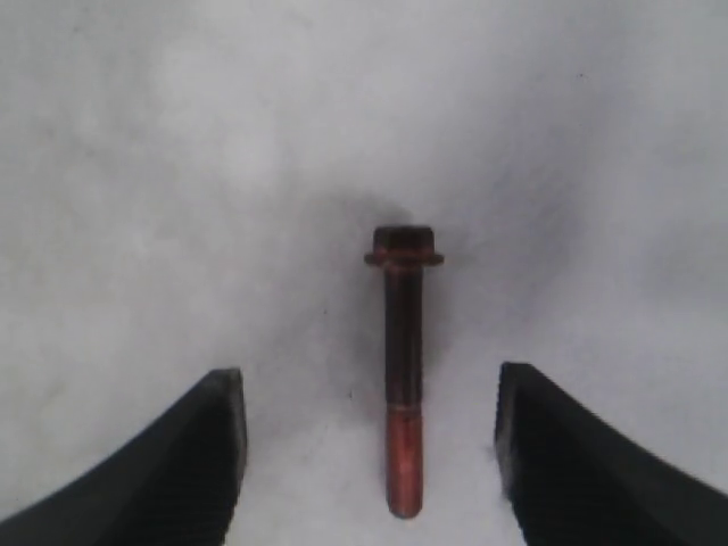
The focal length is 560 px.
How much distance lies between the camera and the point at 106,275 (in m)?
0.145

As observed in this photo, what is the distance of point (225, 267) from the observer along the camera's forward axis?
15.2 cm

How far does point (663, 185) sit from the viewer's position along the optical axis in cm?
17.9

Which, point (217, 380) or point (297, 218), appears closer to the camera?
point (217, 380)

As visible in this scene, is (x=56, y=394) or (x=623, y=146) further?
(x=623, y=146)

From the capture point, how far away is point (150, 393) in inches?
5.77

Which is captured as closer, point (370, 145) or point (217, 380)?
point (217, 380)

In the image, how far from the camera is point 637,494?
0.230 feet

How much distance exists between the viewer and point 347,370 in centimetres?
15.8

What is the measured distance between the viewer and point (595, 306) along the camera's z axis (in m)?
0.174

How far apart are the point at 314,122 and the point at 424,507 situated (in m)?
0.114

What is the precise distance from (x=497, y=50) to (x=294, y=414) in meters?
0.123

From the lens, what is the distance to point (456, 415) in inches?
6.45

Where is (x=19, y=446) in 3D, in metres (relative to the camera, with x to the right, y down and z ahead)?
(-0.085, 0.049, 0.140)

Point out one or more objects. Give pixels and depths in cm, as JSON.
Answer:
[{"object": "reddish-brown bolt", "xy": [405, 377], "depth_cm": 14.9}]

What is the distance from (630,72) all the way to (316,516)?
165mm

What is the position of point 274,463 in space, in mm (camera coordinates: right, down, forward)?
(-24, 58, 152)
